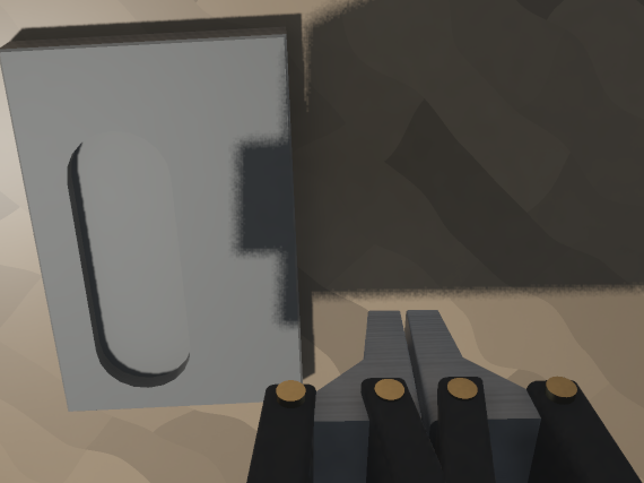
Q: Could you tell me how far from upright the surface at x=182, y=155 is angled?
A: ~90 degrees
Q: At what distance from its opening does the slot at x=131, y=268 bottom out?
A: ~0.004m
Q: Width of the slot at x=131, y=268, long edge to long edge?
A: ~0.022m
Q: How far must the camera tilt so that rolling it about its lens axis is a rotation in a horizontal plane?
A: ~26 degrees
